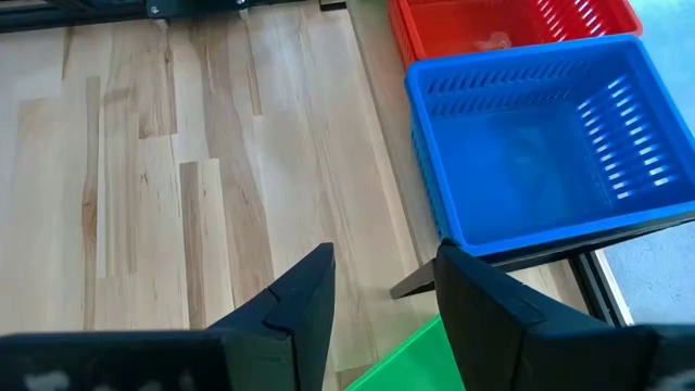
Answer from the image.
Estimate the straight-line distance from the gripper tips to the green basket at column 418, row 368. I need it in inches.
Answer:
~11.2 inches.
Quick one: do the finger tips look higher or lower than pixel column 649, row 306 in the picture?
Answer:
Higher.
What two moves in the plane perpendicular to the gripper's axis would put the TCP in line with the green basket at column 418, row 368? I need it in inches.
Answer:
Right by 2.0 inches; down by 8.9 inches.
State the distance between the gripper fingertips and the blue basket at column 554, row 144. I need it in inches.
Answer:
~12.3 inches.
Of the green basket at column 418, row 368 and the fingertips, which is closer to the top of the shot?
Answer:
The fingertips.
